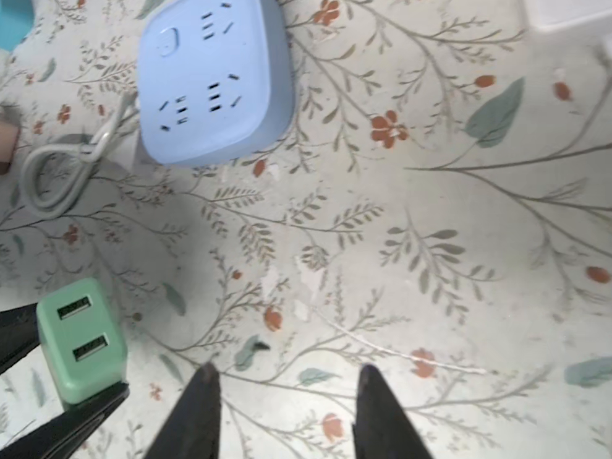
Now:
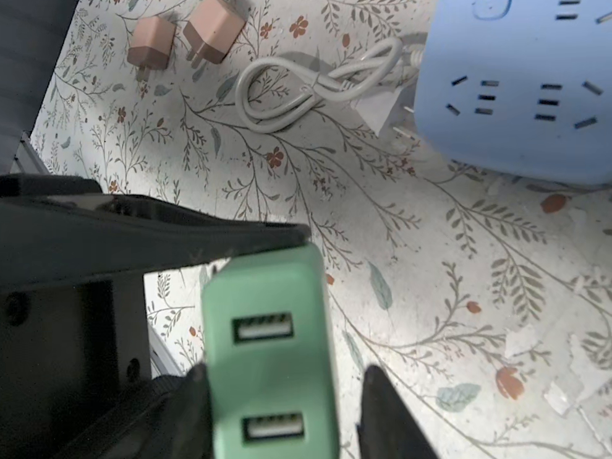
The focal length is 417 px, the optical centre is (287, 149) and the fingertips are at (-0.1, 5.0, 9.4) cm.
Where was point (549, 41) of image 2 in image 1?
[203, 56]
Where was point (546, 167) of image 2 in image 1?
[227, 141]
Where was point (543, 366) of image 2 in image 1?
[287, 291]
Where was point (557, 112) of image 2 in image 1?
[220, 101]
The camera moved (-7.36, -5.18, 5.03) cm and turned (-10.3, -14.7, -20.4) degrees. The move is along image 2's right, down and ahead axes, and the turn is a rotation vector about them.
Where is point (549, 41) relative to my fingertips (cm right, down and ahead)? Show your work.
In image 1: (203, 56)
Lens distortion: small
Without the rotation = (203, 56) rotated by (10.3, 14.7, 20.4) degrees = (361, -31)
Disparity in x = 361 - 549 = -188 px
Pixels from centre = 361 - 287 = 74 px
Depth = (focal length * move right - pixels from centre * move ahead) / disparity = (417 * (-7.36) - 74 * 5.03) / (-188) = (-3069.12 - 372.22) / (-188) = -3441.34 / (-188) = 18.3 cm
Right of the camera ≈ 11.5 cm
Down from the camera ≈ -4.4 cm
From the fingertips = (right, down, depth) - fingertips = (11.5, -4.4, 18.3) - (-0.1, 5.0, 9.4) = (11.6, -9.4, 8.9) cm
Between the fingers? no
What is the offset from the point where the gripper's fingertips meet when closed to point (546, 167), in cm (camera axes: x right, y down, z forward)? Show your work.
In image 1: (227, 141)
Lens distortion: small
Without the rotation = (227, 141) rotated by (10.3, 14.7, 20.4) degrees = (353, 64)
Disparity in x = 353 - 546 = -193 px
Pixels from centre = 353 - 287 = 66 px
Depth = (focal length * move right - pixels from centre * move ahead) / disparity = (417 * (-7.36) - 66 * 5.03) / (-193) = (-3069.12 - 331.98) / (-193) = -3401.1 / (-193) = 17.6 cm
Right of the camera = (x - centre x) * depth / focal length = (546 - 287) * 17.6 / 417 = 10.9 cm
Down from the camera = (y - centre y) * depth / focal length = (167 - 149) * 17.6 / 417 = 0.8 cm
From the fingertips = (right, down, depth) - fingertips = (10.9, 0.8, 17.6) - (-0.1, 5.0, 9.4) = (11.0, -4.2, 8.2) cm
Between the fingers? no
